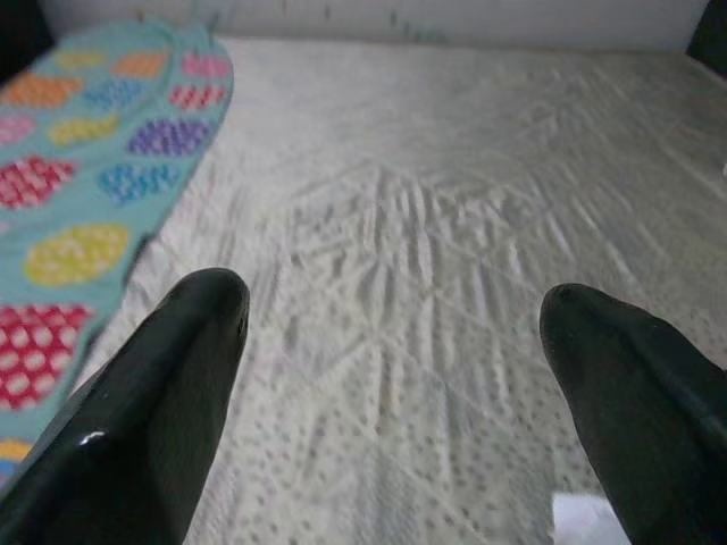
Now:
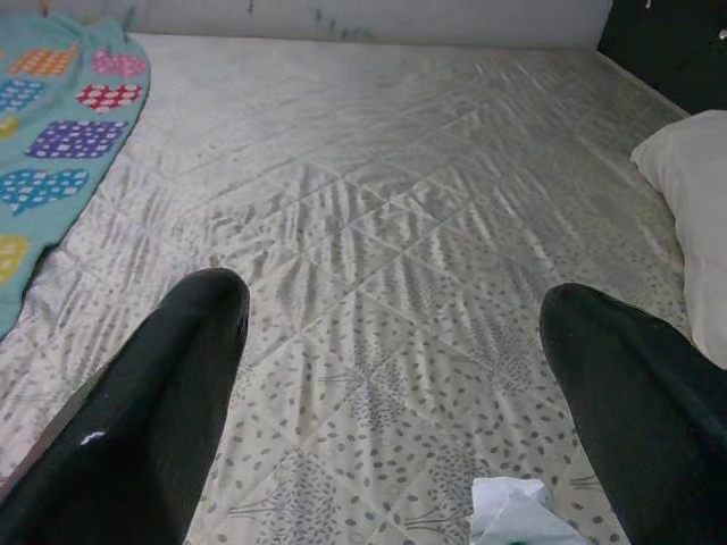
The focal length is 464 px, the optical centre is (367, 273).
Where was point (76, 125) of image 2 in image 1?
[168, 124]
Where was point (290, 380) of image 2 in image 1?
[369, 380]
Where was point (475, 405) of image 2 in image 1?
[555, 419]
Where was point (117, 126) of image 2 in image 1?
[204, 126]
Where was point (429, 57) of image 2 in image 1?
[504, 61]
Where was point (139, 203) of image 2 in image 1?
[225, 200]
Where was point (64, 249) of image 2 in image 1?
[159, 240]
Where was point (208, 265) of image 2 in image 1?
[288, 262]
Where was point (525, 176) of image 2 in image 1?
[606, 187]
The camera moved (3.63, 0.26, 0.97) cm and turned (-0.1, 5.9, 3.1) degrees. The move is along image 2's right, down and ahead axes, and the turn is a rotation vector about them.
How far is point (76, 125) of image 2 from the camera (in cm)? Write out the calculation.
Match in image 1: (168, 124)
Lens distortion: small
Corrected for the turn = (168, 124) rotated by (0.1, -5.9, -3.1) degrees = (100, 128)
Disparity in x = 100 − 76 = 24 px
Pixels from centre = 100 − 367 = -267 px
Depth = (focal length × move right − pixels from centre × move ahead) / disparity = (464 × 3.63 − (-267) × 0.97) / 24 = (1684.32 − (-258.99)) / 24 = 1943.31 / 24 = 81.0 cm
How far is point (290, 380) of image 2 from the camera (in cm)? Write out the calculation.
Match in image 1: (369, 380)
Lens distortion: small
Corrected for the turn = (369, 380) rotated by (0.1, -5.9, -3.1) degrees = (327, 381)
Disparity in x = 327 − 290 = 37 px
Pixels from centre = 327 − 367 = -40 px
Depth = (focal length × move right − pixels from centre × move ahead) / disparity = (464 × 3.63 − (-40) × 0.97) / 37 = (1684.32 − (-38.8)) / 37 = 1723.12 / 37 = 46.6 cm
